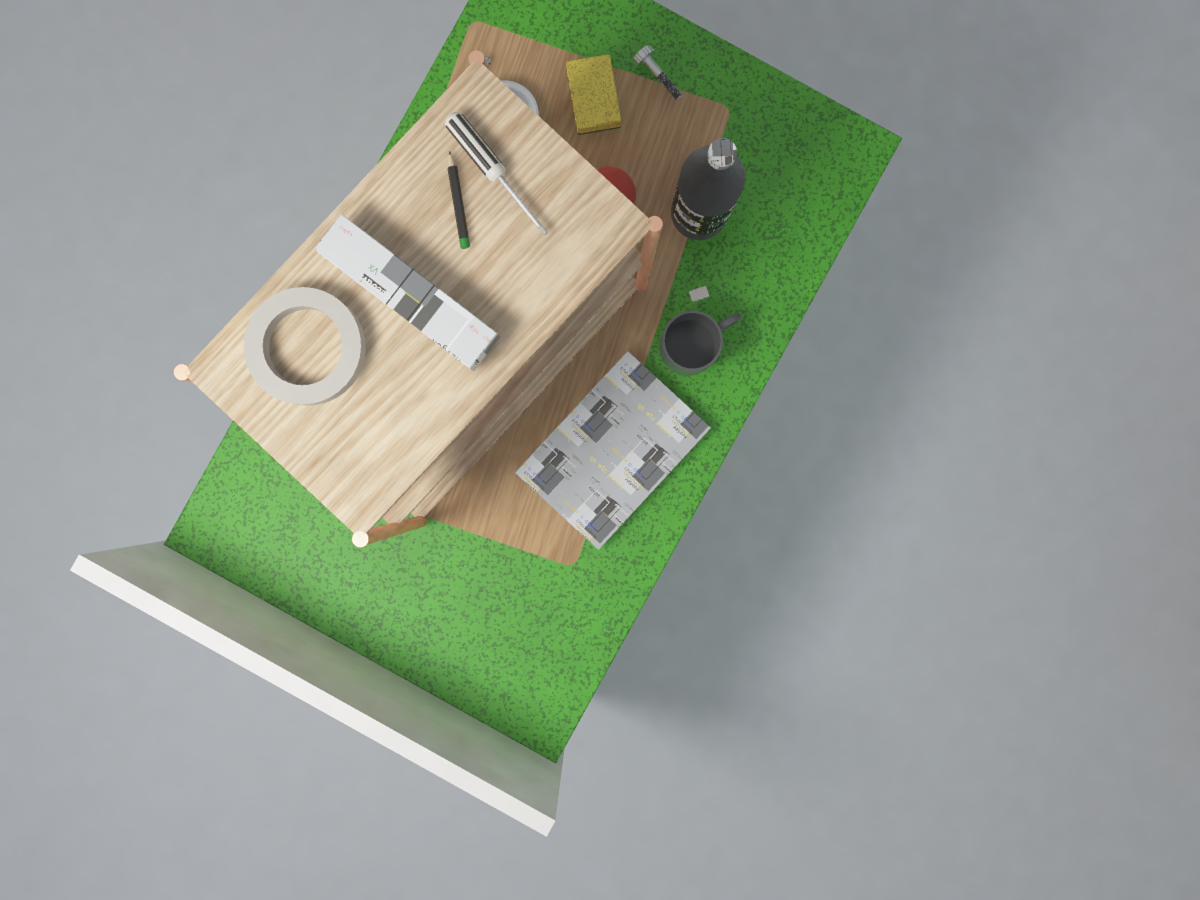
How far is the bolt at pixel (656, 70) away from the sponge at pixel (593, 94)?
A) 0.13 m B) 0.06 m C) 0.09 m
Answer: C
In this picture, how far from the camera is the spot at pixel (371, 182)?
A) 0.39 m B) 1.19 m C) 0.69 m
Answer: B
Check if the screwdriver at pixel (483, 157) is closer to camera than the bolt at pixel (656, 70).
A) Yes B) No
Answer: A
